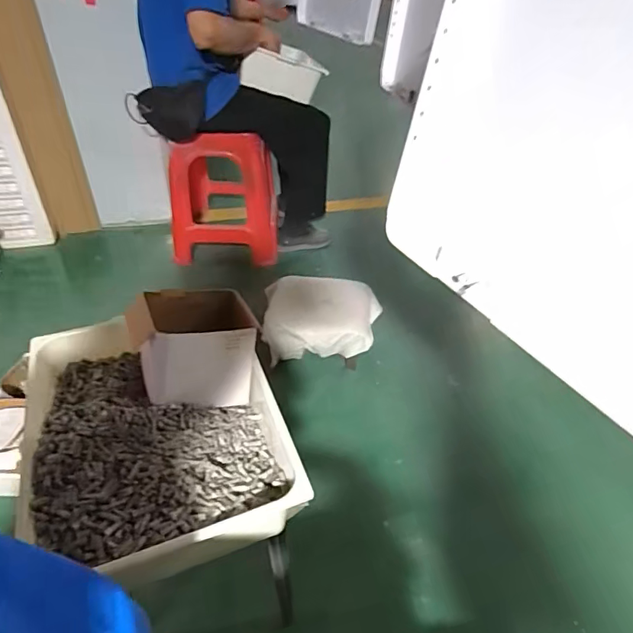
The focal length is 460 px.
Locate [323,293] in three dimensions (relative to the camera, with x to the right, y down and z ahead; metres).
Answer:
(0.018, -0.063, 1.255)

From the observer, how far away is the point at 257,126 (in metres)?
1.410

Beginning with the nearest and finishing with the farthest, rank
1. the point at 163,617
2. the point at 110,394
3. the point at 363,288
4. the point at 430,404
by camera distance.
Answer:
the point at 110,394 → the point at 163,617 → the point at 430,404 → the point at 363,288

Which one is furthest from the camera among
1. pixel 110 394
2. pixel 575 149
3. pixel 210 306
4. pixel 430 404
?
pixel 430 404

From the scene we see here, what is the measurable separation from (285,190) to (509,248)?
51.66 inches

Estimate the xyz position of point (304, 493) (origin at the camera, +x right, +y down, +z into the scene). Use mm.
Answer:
(-12, 182, 474)

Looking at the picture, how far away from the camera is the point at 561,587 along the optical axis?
2.683 ft

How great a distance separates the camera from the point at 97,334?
652 millimetres

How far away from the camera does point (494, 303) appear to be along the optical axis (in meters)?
0.361

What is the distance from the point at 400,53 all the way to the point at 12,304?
1.302 m

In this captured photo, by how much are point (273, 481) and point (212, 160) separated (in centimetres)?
139.2

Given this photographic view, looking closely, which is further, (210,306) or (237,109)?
(237,109)

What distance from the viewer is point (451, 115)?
1.252ft

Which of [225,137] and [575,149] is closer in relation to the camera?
[575,149]

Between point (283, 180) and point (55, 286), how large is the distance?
3.059 ft

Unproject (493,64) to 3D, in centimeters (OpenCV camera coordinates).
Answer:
(14.5, -20.8, 38.1)

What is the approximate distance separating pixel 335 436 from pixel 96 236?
1.171 m

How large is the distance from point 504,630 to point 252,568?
0.451 meters

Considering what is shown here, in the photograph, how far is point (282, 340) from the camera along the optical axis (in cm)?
121.8

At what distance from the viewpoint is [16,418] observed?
0.975 meters

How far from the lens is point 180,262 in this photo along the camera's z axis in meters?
1.670

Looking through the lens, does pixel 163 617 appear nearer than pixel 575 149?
No

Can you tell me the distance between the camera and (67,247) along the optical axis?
5.556ft
